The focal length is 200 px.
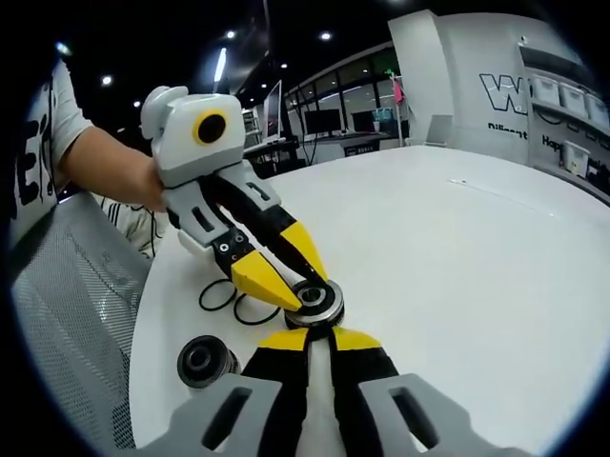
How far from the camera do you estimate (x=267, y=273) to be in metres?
0.121

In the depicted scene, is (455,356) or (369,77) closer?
(455,356)

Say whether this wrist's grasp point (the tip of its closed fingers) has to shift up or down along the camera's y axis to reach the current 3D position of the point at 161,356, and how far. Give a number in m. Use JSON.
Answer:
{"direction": "down", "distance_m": 0.041}

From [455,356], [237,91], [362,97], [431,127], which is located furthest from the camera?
[362,97]

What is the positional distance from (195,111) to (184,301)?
17.9 centimetres

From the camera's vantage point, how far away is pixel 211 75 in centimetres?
243.3

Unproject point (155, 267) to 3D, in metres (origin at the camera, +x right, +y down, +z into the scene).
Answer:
(-0.254, 0.052, 0.249)

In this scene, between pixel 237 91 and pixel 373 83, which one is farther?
pixel 373 83

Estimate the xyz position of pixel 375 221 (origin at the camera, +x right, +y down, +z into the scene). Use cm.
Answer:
(7.9, -1.7, 25.4)

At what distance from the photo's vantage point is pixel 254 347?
122 millimetres

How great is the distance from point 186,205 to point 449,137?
2349 mm

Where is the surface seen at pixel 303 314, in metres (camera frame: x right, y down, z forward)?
(-0.007, 0.052, 0.124)

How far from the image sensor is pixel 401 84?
1.864 metres

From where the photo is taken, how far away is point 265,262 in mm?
125

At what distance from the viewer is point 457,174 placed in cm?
39.3

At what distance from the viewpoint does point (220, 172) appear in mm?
157

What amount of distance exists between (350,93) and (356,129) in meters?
1.231

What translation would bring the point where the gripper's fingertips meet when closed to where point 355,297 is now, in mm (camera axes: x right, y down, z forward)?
(29, -13, 25)

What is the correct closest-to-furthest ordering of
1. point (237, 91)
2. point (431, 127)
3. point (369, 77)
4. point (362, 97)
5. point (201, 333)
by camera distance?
point (201, 333) → point (237, 91) → point (431, 127) → point (369, 77) → point (362, 97)

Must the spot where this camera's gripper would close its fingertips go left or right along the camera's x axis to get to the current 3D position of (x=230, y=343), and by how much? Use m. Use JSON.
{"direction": "left", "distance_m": 0.067}

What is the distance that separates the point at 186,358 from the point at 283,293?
8.2 cm

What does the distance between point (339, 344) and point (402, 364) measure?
4.7 cm

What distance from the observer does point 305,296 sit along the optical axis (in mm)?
135

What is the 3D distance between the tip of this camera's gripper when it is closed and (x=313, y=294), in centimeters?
2.3

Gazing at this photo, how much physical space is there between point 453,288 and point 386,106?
3.734 metres

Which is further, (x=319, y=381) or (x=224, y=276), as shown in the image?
(x=224, y=276)

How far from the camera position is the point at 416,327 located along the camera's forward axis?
113mm
